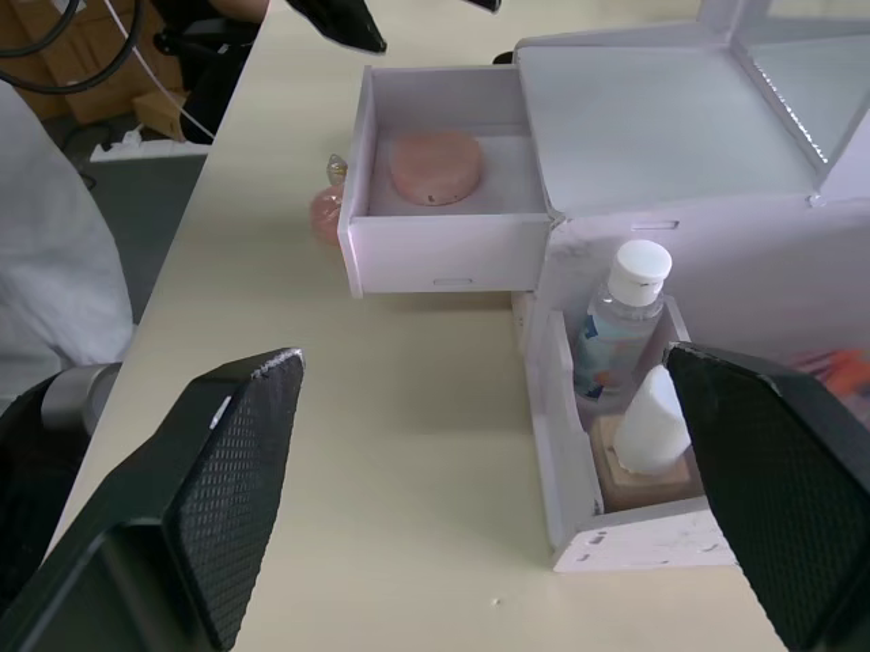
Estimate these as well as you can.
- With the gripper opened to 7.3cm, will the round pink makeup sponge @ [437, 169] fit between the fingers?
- Yes
